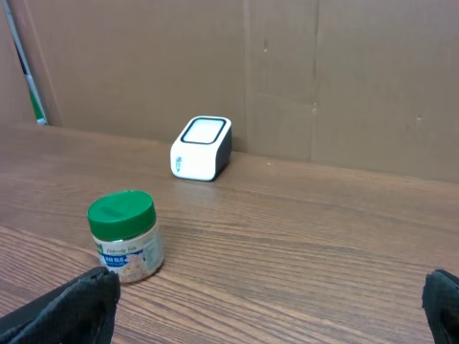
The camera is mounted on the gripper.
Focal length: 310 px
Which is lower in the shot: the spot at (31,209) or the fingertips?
The fingertips
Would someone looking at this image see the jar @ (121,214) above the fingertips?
Yes
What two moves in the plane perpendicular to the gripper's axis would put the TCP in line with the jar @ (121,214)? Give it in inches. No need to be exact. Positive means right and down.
-6, 4
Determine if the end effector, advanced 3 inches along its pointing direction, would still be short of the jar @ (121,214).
Yes
